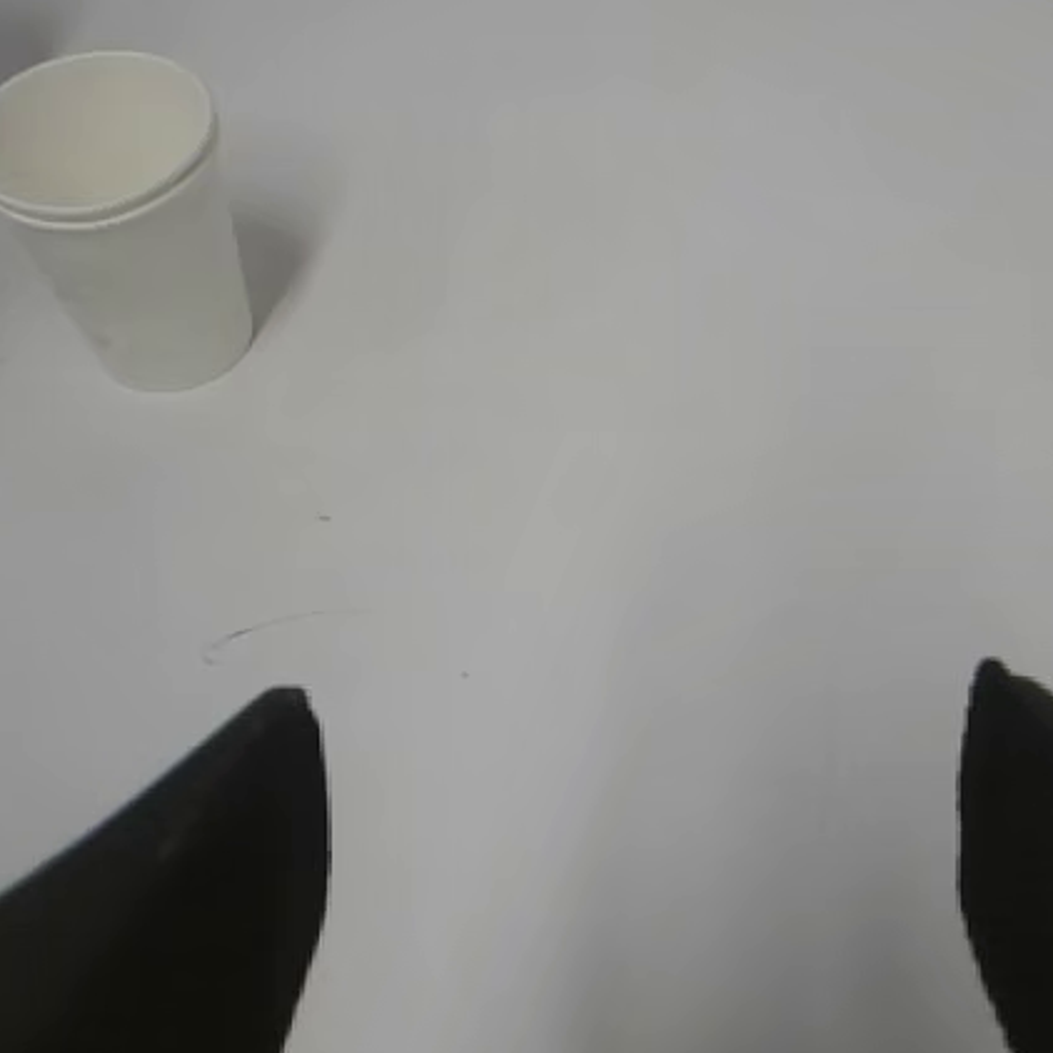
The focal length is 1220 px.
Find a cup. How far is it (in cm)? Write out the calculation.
Pixel: (93, 145)
Edges: (77, 55), (135, 387)
Span in the image = sqrt((135 - 77)^2 + (387 - 55)^2) = 337 px
True span: about 10.2 cm
Distance = focal length * true span / span in the image = 1220 * 10.2 / 337 = 36.9 cm
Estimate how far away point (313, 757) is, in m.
0.114
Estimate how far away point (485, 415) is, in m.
0.406
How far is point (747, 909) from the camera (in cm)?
31.3
